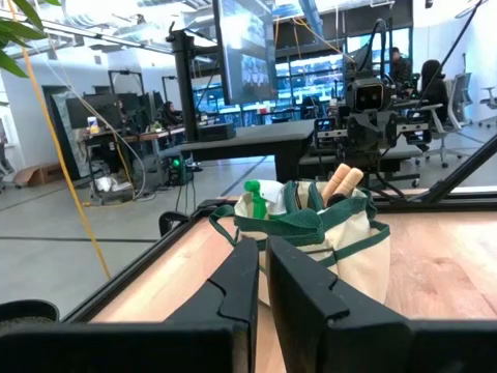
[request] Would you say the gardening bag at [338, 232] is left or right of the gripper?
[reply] right
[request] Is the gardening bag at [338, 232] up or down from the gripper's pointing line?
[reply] down
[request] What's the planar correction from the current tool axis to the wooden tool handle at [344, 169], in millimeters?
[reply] right 144 millimeters / down 70 millimeters
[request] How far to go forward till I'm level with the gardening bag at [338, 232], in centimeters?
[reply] 19.5 centimeters
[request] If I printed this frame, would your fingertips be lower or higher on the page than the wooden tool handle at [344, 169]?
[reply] lower
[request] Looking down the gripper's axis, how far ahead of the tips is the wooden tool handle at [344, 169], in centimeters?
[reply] 32.8 centimeters
